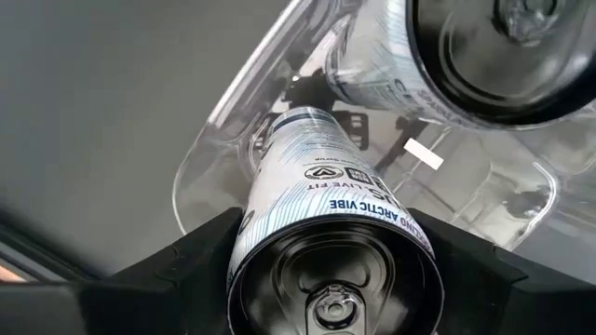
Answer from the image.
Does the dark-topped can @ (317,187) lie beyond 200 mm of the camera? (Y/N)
N
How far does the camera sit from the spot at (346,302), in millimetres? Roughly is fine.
71 mm
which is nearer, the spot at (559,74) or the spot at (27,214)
the spot at (559,74)
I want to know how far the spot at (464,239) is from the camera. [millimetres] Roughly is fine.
77 mm
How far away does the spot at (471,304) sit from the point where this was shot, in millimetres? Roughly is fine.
68 mm
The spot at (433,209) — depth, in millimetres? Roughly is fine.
238 mm
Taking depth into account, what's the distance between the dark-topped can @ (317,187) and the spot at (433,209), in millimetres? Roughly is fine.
191 mm
